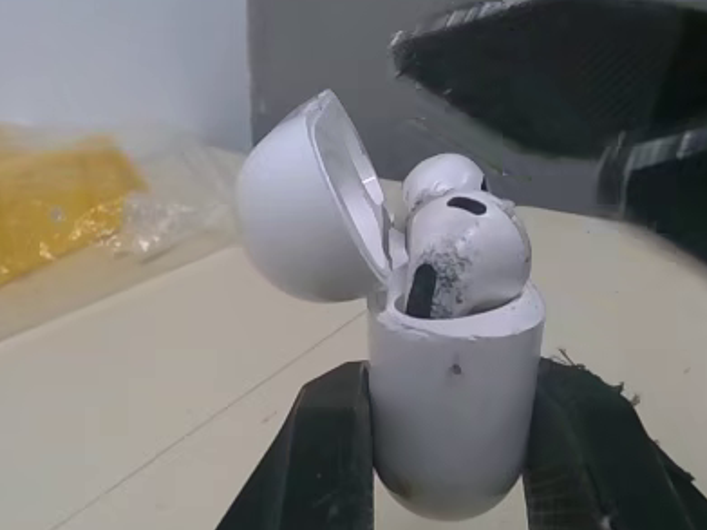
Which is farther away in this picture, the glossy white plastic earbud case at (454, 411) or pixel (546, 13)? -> pixel (546, 13)
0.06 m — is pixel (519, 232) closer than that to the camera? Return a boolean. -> false
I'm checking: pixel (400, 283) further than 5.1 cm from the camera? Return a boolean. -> true
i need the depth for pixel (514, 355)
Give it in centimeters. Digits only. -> 7.4
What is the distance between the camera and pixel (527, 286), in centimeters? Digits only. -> 8.0
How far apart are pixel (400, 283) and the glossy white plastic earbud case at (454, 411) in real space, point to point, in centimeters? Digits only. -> 1.5
